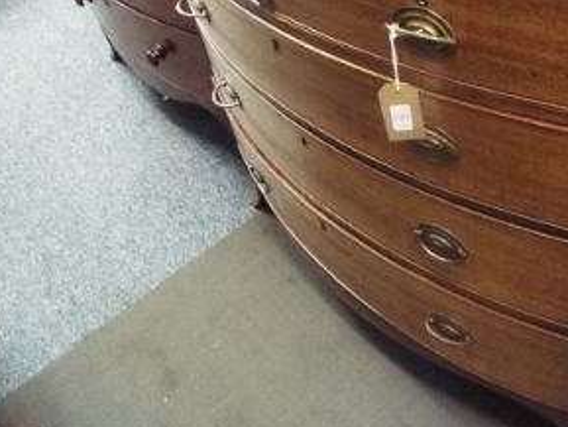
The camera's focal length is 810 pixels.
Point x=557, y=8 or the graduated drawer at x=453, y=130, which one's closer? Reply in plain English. In the depth comparison of the graduated drawer at x=453, y=130 and point x=557, y=8, the closer one is point x=557, y=8.
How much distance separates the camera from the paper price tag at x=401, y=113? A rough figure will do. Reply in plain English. The paper price tag at x=401, y=113 lies at roughly 112 centimetres from the camera.
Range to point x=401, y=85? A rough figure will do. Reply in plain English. Point x=401, y=85 lies at roughly 111 centimetres from the camera.
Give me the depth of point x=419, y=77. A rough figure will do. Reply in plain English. Point x=419, y=77 has a depth from the camera of 110 centimetres.
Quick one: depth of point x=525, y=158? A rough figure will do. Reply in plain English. Point x=525, y=158 is at a depth of 107 centimetres.
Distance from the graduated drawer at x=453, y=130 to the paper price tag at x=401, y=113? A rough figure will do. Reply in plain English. A straight line from the paper price tag at x=401, y=113 to the graduated drawer at x=453, y=130 would be 7 centimetres long.
